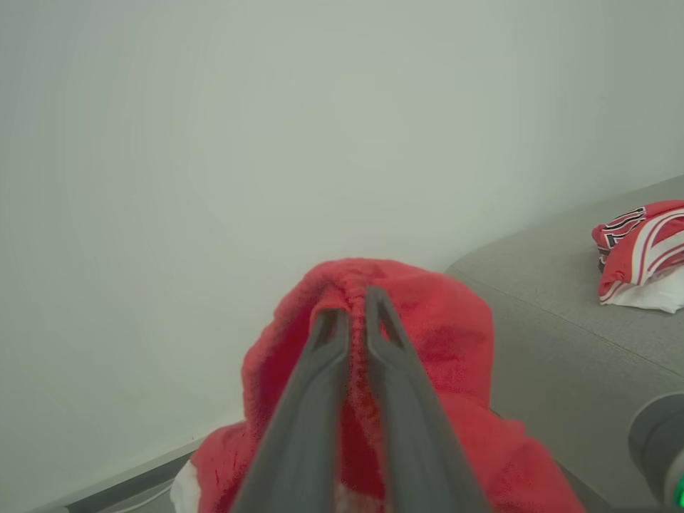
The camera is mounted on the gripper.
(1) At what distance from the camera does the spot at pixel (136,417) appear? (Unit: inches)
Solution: about 24.4 in
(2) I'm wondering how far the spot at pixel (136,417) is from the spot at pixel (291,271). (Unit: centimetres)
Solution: about 38.0 cm
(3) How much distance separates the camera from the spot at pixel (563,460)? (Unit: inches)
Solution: about 17.8 in
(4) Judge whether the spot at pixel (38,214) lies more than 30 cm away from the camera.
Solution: yes
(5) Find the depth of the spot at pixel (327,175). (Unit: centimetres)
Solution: about 62.7 cm
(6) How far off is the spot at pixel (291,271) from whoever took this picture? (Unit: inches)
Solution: about 25.8 in
